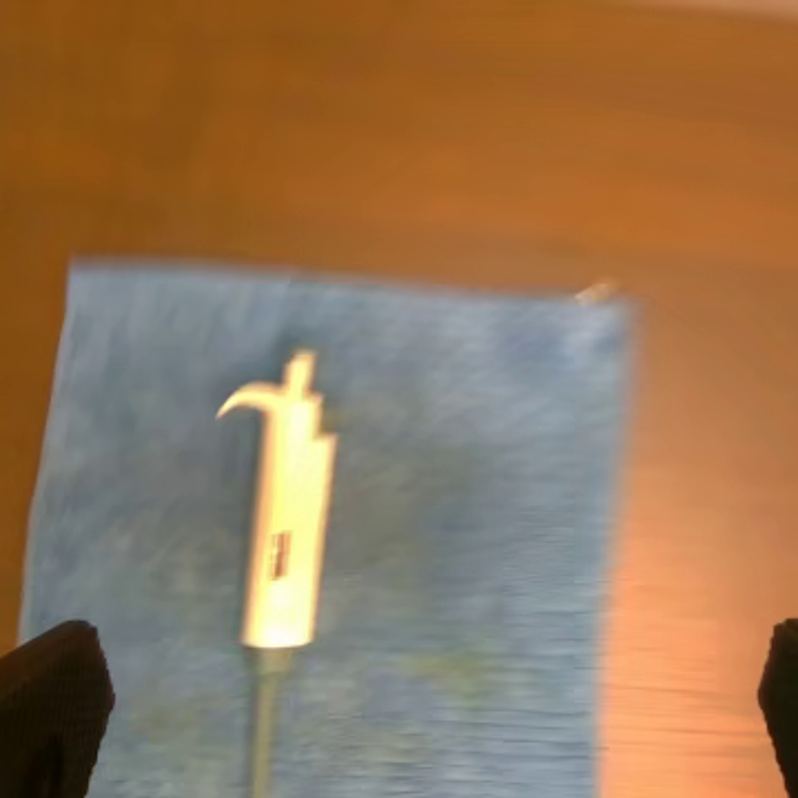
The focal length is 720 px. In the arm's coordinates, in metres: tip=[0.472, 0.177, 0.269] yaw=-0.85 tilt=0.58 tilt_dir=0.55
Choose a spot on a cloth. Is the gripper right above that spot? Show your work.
Cloth: at (468, 380)
Where the gripper would land: (394, 524)
Error right in the picture ≈ 0.038 m
Error up in the picture ≈ 0.075 m
Picture right, in the arm's axes = (cos(yaw), sin(yaw)) = (cos(-0.85), sin(-0.85)) = (0.660, -0.751)
Picture up, in the arm's axes = (-sin(yaw), cos(yaw)) = (0.751, 0.660)
Move = error right * picture right + error up * picture up = 0.038 * (0.660, -0.751) + 0.075 * (0.751, 0.660) = (0.081, 0.021) m
Target = tip + move = (0.472, 0.177) + (0.081, 0.021) = (0.553, 0.198) m
Length of the move = sqrt(0.081^2 + 0.021^2) = 0.084 m
Lined up (within 0.02 m)? 0.084 >= 0.02, so no
